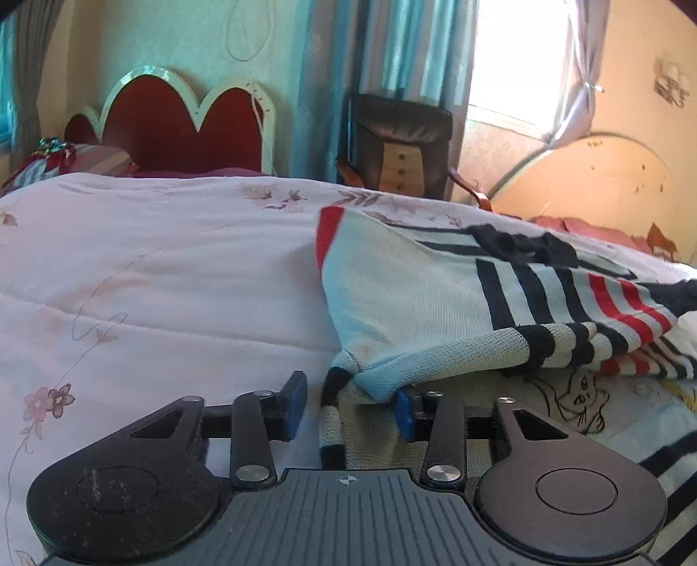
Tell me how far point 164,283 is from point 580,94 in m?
2.012

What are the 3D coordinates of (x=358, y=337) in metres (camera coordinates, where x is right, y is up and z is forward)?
(0.007, -0.019, 0.181)

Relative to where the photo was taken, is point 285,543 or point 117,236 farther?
point 117,236

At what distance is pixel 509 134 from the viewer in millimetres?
1414

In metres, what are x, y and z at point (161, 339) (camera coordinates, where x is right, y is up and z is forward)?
(-0.116, -0.023, 0.182)

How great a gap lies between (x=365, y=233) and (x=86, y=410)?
22.1cm

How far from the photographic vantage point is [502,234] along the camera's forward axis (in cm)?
34.2

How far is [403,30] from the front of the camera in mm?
1077

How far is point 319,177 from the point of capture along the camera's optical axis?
1.467 m

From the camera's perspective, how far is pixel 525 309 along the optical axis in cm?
22.1

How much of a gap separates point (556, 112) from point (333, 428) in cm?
199.4

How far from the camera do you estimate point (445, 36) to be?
1.068 m

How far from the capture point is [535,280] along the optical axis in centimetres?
25.0

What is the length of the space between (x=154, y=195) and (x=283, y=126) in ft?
4.174

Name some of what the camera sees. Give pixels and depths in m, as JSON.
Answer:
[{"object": "quilt", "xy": [153, 270], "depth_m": 0.237}, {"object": "red headboard", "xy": [174, 131], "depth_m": 1.395}]

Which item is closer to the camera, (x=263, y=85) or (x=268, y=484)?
(x=268, y=484)

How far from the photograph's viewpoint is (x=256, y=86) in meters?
1.298

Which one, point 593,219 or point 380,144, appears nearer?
point 380,144
